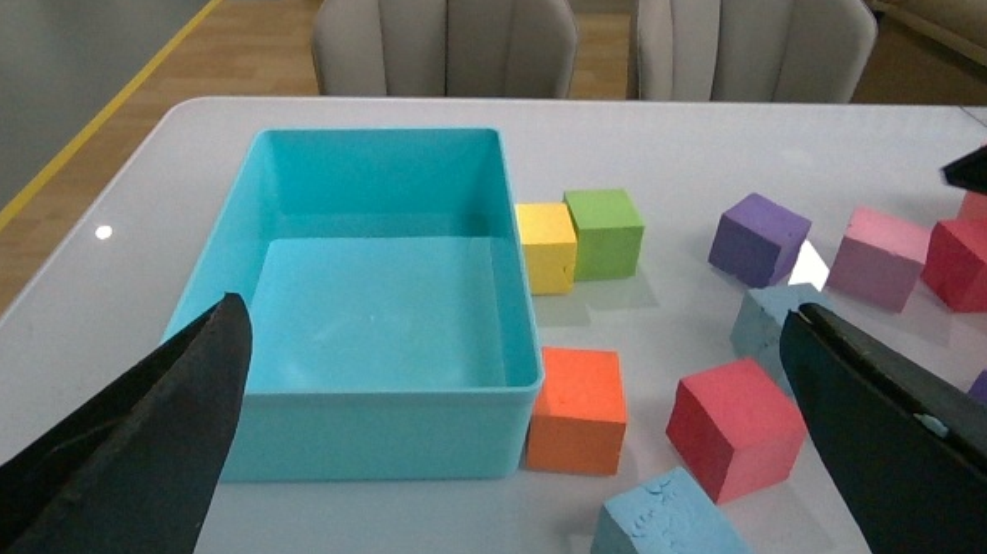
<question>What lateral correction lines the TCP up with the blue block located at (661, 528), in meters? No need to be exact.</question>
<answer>My estimate is 0.11 m to the right.</answer>
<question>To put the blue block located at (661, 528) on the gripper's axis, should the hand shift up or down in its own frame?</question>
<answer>Move the gripper down.</answer>
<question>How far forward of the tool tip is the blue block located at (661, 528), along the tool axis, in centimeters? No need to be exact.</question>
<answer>14 cm forward.</answer>
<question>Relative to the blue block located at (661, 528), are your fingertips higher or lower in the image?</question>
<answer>In the image, the fingertips appear higher than the blue block located at (661, 528).</answer>
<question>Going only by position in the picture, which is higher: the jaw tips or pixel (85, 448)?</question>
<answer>The jaw tips are higher in the picture.</answer>
